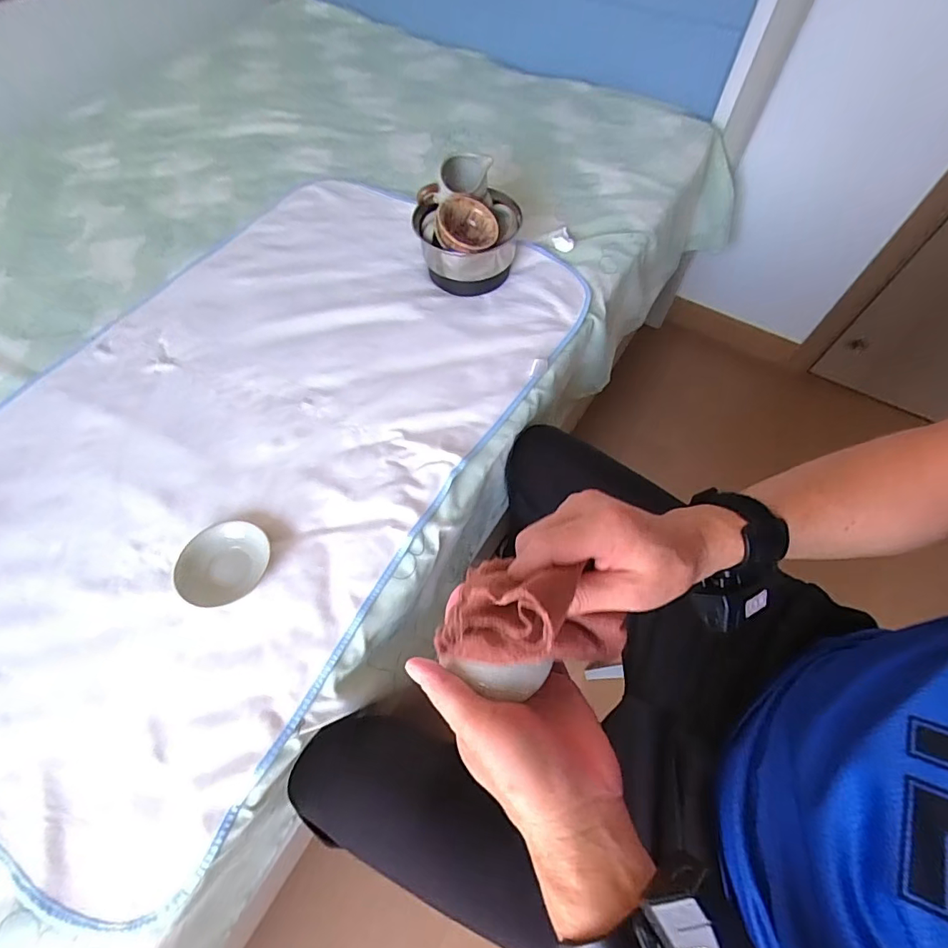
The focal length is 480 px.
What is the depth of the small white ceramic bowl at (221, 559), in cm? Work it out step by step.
Edges: (174, 564), (268, 564)
True size ~ 10.2 cm
Size in pixels = 268 - 174 = 94 px
Distance = focal length * true size / size in pixels = 480 * 10.2 / 94 = 52.1 cm
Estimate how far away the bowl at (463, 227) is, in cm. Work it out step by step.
Edges: (435, 225), (498, 225)
True size ~ 9.1 cm
Size in pixels = 498 - 435 = 63 px
Distance = focal length * true size / size in pixels = 480 * 9.1 / 63 = 69.3 cm
